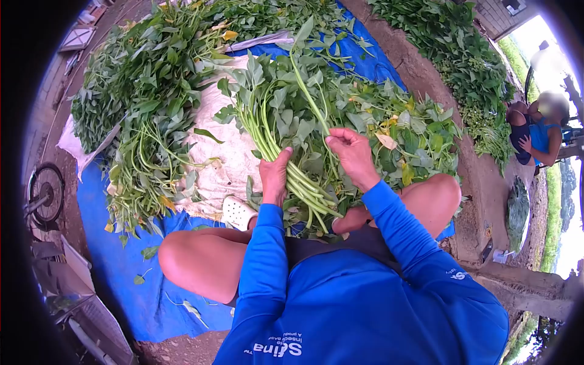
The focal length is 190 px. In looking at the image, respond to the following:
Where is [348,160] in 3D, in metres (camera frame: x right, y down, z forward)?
(0.080, -0.057, 0.374)

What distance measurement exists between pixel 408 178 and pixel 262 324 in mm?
652

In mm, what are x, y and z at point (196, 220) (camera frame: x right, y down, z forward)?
(-480, 137, 687)

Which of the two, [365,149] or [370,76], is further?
[370,76]

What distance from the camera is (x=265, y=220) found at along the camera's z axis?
1.365ft

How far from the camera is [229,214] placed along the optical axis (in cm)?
70.0

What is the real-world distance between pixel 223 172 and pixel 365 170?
60.3cm

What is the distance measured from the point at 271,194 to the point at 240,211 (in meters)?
0.32

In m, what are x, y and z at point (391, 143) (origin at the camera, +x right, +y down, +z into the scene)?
(0.303, -0.163, 0.635)

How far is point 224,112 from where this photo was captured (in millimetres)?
562

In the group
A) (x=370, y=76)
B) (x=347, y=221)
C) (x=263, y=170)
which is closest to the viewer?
(x=263, y=170)

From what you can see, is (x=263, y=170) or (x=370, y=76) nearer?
(x=263, y=170)

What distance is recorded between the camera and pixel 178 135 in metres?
0.67

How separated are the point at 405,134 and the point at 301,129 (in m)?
0.40

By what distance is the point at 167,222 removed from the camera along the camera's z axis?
0.67m

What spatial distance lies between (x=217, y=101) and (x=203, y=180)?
39.9cm

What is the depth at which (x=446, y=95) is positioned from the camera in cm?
66.2

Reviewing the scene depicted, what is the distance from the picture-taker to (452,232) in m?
0.88

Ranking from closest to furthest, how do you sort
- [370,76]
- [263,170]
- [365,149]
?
1. [365,149]
2. [263,170]
3. [370,76]

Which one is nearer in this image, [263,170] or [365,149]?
[365,149]

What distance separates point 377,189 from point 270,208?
0.24 meters

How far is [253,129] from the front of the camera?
0.49 metres

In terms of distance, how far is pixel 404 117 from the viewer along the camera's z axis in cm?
66.4
